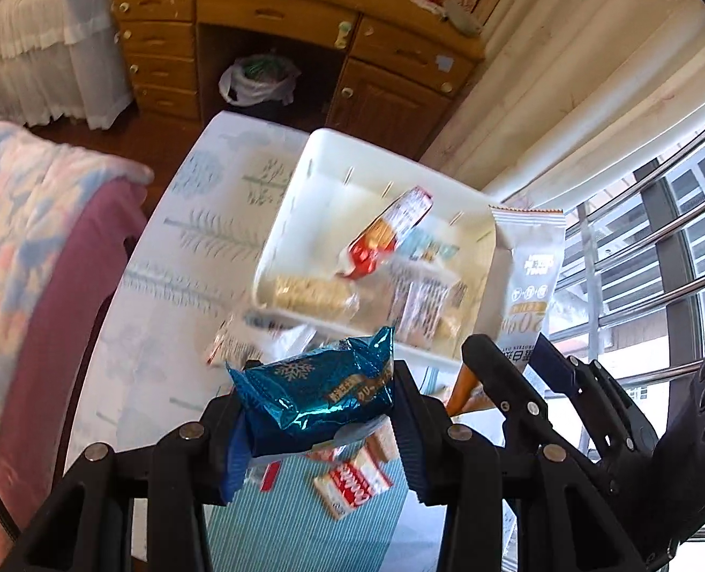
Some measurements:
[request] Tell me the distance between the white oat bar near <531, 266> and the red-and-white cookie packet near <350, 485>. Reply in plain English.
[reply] roughly 32.1 centimetres
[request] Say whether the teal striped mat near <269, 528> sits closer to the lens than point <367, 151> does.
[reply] yes
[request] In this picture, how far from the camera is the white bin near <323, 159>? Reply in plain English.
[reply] Close to 43.4 centimetres.
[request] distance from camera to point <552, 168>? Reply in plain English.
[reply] 41.6 centimetres.
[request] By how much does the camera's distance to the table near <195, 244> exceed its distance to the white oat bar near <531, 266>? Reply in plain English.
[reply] That's about 24.7 centimetres.
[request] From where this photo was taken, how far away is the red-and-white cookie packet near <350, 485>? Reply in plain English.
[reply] Approximately 33.3 centimetres.
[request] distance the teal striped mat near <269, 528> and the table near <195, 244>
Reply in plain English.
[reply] Estimated: 36.5 centimetres.
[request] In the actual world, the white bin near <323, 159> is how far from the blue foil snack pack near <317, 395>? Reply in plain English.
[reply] 39.7 centimetres
